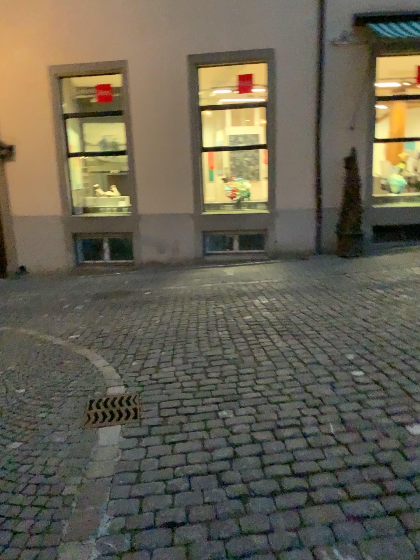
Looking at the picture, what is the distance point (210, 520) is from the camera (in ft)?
6.87

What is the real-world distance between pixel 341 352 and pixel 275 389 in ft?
3.24

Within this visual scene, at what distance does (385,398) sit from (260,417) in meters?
0.88

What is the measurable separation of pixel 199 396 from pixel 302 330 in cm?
181

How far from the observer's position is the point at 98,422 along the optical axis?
3121 mm

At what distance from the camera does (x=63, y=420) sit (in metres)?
3.18

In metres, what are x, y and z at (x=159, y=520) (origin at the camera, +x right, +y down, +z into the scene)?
(-0.23, 1.13, 2.12)

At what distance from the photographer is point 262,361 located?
417cm

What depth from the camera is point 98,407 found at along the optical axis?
3371mm

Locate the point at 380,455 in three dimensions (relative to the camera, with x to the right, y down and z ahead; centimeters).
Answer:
(92, 98, 249)

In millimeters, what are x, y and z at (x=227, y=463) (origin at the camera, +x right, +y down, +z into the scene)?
(101, 1039, 2533)

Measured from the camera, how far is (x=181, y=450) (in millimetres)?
2707

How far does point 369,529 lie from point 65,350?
11.7ft

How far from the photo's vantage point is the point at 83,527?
211 centimetres

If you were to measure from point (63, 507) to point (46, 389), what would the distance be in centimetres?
163

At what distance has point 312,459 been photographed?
250 cm

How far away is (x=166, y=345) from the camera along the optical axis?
4.81m
